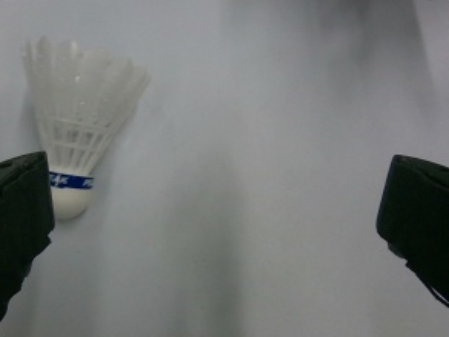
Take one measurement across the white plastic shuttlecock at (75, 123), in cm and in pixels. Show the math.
Actual span ≈ 4.5 cm
Opposite edges: (39, 131), (132, 112)
Span in pixels = sqrt((132 - 39)^2 + (131 - 112)^2) = 95 px
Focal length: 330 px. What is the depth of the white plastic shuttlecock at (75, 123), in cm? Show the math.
Depth = focal length * actual span / span in pixels = 330 * 4.5 / 95 = 15.6 cm
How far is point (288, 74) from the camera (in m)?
0.204
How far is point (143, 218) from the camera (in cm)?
17.3
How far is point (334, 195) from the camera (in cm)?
18.1
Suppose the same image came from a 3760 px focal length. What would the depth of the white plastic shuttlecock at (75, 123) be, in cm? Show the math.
Depth = focal length * actual span / span in pixels = 3760 * 4.5 / 95 = 178.1 cm
